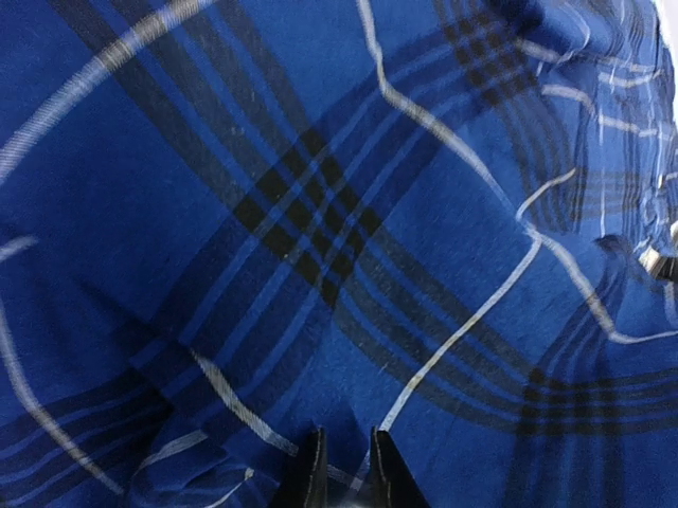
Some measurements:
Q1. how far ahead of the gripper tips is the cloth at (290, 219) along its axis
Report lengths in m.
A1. 0.034 meters

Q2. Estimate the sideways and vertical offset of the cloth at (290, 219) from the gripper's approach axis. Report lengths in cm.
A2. left: 1.7 centimeters / up: 5.6 centimeters

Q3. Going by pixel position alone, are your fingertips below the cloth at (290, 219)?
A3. yes

